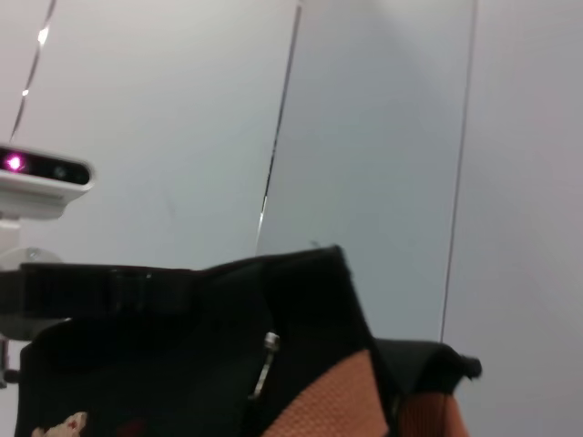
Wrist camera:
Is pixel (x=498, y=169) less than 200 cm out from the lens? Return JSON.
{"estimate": true}
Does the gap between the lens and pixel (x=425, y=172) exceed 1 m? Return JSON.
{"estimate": false}
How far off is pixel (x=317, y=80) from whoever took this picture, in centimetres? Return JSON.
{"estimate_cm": 99.3}
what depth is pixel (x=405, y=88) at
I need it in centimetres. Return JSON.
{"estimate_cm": 81.5}
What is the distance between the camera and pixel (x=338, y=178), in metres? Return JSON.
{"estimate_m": 0.872}
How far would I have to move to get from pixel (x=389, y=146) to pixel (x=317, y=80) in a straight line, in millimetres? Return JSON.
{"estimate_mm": 254}
